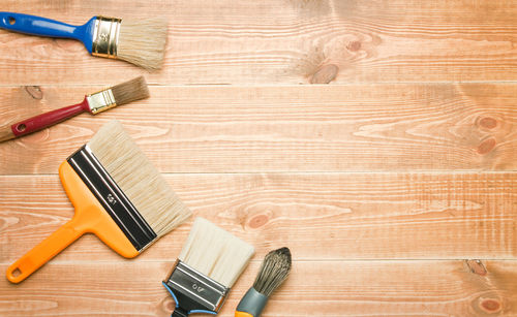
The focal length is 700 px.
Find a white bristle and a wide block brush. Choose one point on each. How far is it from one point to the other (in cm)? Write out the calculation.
White bristle: at (138, 179), depth: about 85.5 cm
Wide block brush: at (110, 201), depth: about 84.8 cm
Difference across the image: about 4.3 cm
Depth difference = 85.5 - 84.8 = 0.7 cm
Total distance = sqrt(difference across the image^2 + depth difference^2) = sqrt(4.3^2 + 0.7^2) = 4.4 cm
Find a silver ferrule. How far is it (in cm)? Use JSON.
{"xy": [196, 288], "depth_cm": 83.7}
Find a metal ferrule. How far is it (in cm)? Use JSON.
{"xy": [112, 198], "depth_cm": 84.8}
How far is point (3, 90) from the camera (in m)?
0.882
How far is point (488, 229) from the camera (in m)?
0.885
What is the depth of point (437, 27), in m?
0.900
